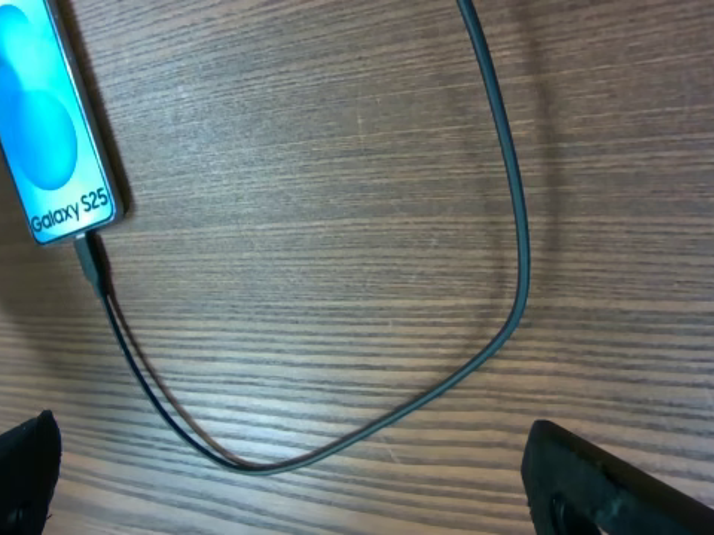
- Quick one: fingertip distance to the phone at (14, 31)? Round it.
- 0.25 m
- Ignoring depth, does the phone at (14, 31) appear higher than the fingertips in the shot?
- yes
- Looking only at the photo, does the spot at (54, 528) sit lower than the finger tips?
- yes
